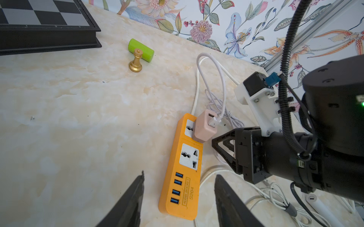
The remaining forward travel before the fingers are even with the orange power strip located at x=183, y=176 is 6.7 centimetres.
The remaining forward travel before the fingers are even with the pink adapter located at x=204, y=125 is 11.0 centimetres.
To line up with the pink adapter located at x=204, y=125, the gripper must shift right.
